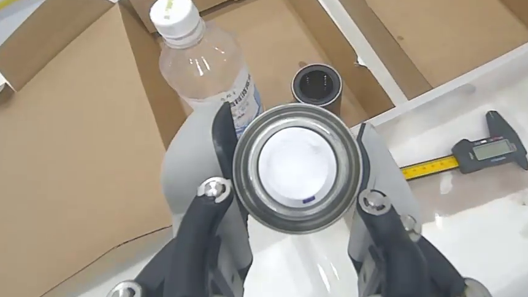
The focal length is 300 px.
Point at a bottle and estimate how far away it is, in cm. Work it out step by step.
Location: (205, 60)
Opposite edges: (175, 90), (230, 35)
Size in pixels = sqrt((230 - 175)^2 + (90 - 35)^2) = 78 px
Physical size: about 6.2 cm
Distance from the camera = focal length * physical size / size in pixels = 300 * 6.2 / 78 = 23.8 cm
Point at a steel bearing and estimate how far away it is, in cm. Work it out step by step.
Location: (245, 167)
Opposite edges: (297, 102), (297, 234)
Size in pixels = 234 - 102 = 132 px
Physical size: about 4.8 cm
Distance from the camera = focal length * physical size / size in pixels = 300 * 4.8 / 132 = 10.9 cm
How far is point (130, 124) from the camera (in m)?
0.30
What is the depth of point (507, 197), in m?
0.30
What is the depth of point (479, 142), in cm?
30.8
